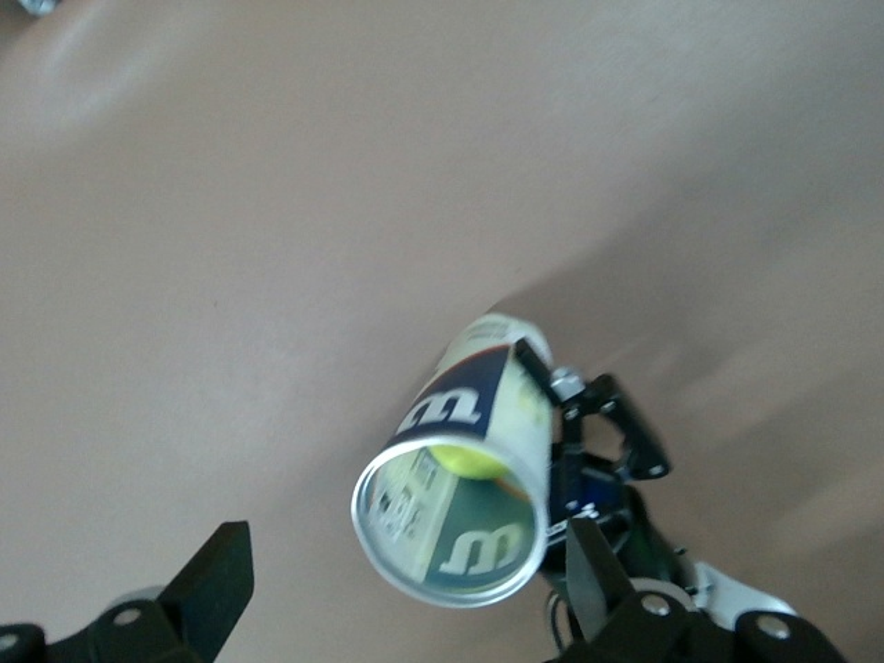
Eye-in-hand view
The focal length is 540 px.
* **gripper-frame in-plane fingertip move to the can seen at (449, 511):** right by 1.4 centimeters, then down by 4.0 centimeters
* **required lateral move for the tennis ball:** right
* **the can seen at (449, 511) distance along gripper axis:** 9.8 centimeters
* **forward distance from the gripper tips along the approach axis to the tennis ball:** 11.6 centimeters
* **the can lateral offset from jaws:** right by 1.4 centimeters
